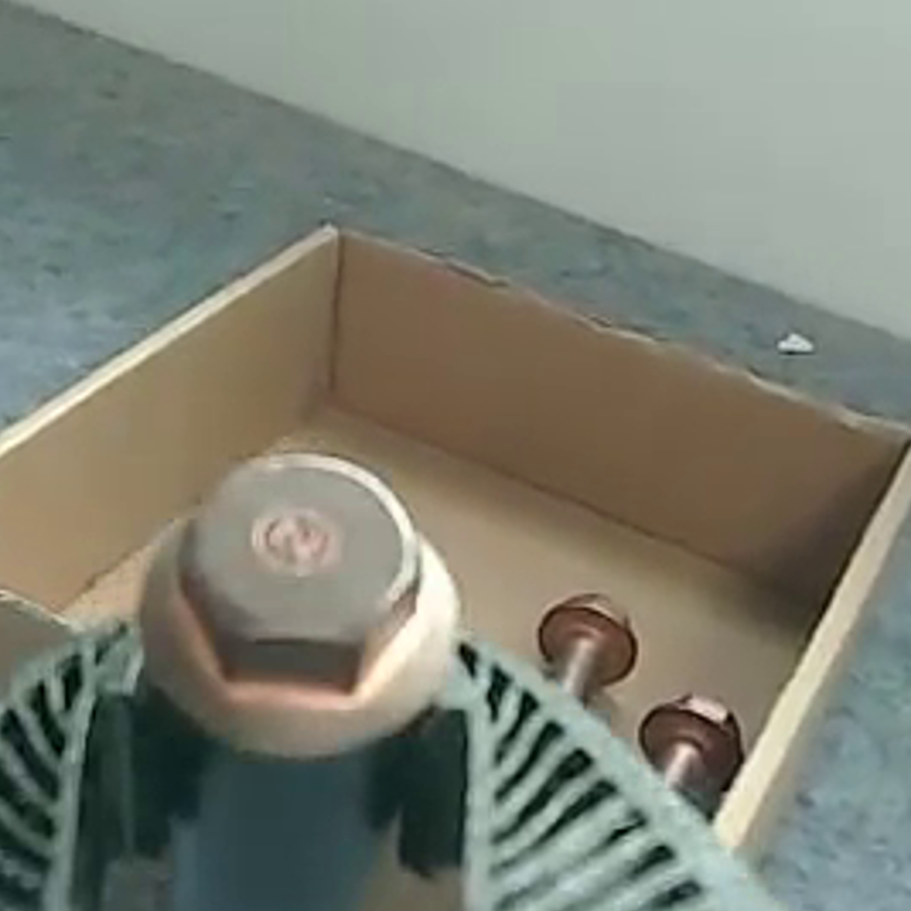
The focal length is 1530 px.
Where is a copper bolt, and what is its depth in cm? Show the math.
Position in the image: (585, 636)
Endpoints: (560, 605), (613, 681)
Size in the image = √((613 − 560)² + (681 − 605)²) = 93 px
Physical size ≈ 1.9 cm
Distance = focal length × physical size ÷ size in the image = 1530 × 1.9 ÷ 93 = 31.3 cm
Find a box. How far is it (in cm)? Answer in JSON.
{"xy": [578, 455], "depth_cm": 37.2}
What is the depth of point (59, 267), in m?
0.462
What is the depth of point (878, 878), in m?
0.289
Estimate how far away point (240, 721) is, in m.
0.108
